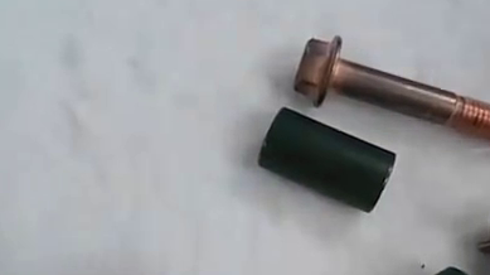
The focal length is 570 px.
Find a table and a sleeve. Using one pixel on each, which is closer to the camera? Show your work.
Table: at (27, 97), depth ≈ 17.8 cm
Sleeve: at (328, 160), depth ≈ 15.3 cm
Depths: 15.3 < 17.8
Answer: sleeve
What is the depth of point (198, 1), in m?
0.18
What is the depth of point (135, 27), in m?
0.18
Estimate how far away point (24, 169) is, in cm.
17.1
